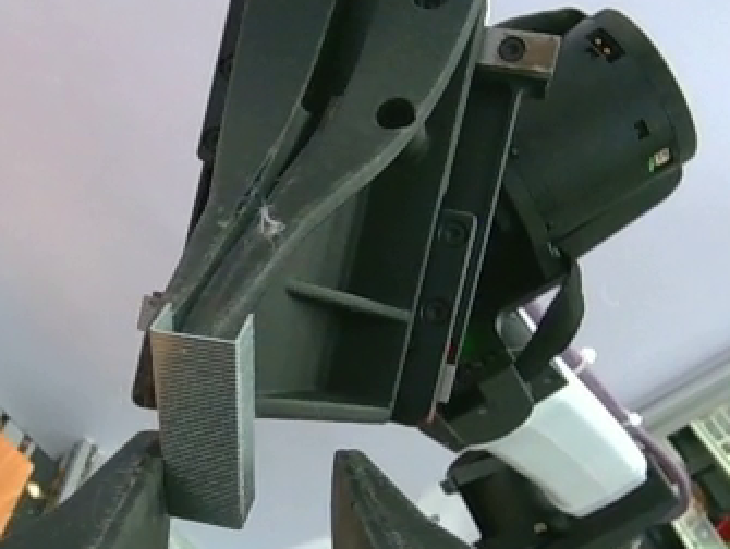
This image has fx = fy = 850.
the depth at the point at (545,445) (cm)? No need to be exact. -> 43 centimetres
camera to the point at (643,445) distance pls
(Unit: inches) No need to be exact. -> 21 inches
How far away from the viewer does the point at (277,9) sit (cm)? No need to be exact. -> 19 centimetres
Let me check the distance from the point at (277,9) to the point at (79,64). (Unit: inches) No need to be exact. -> 22 inches
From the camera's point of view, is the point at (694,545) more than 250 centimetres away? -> Yes
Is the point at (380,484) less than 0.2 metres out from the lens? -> Yes
